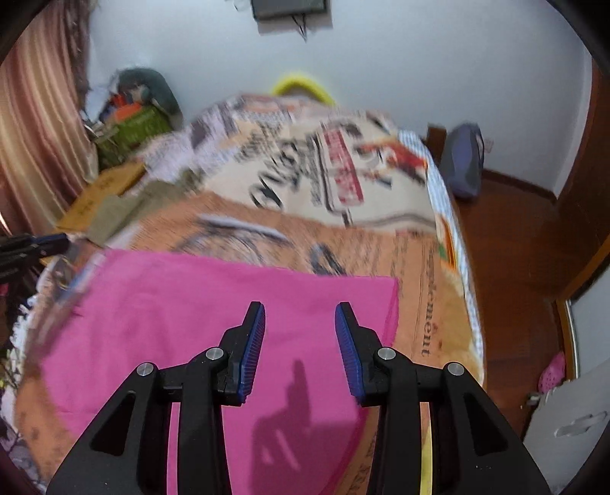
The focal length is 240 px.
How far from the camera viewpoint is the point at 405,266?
0.819 ft

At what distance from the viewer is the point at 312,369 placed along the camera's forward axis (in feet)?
0.60

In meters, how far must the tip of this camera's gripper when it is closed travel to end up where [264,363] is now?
0.09

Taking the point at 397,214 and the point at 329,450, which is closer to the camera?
the point at 329,450

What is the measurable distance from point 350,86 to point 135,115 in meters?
1.39

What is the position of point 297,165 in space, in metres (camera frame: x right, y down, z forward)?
(-0.002, -0.163, 0.418)

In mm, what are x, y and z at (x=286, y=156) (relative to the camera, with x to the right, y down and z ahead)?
(-23, -195, 450)

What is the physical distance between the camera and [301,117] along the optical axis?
54.2cm

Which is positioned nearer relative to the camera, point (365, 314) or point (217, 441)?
point (217, 441)

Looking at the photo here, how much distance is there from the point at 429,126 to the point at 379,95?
641mm

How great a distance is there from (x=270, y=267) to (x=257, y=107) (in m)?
0.55

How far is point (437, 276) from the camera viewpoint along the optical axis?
0.811 ft

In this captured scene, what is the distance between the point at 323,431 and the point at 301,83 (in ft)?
4.89

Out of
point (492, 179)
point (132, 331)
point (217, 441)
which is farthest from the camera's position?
point (492, 179)

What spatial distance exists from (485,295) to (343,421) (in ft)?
3.18

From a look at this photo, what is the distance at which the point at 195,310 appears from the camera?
0.657ft

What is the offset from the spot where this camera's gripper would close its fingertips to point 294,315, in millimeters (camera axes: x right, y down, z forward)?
(-4, 23, 88)

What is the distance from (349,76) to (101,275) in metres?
1.41

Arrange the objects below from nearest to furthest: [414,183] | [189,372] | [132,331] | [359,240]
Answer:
[189,372], [132,331], [359,240], [414,183]

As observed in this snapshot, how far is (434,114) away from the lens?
3.444 feet

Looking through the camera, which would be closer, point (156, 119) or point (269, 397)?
point (269, 397)

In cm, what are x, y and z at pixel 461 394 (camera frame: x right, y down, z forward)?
(5.2, 4.5, 5.1)

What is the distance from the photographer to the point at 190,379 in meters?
0.07

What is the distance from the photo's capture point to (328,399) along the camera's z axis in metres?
0.17

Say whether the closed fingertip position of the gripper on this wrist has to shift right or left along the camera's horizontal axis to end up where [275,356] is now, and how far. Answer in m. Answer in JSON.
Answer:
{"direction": "left", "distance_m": 0.021}

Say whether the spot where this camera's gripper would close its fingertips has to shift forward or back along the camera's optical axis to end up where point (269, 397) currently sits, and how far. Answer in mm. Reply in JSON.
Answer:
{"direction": "forward", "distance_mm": 37}

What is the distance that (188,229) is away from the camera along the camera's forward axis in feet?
0.95
